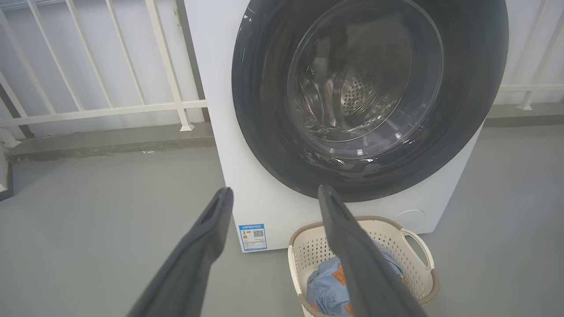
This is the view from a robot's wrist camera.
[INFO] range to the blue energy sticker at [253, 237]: 58.9 cm
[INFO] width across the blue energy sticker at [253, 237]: 6.4 cm
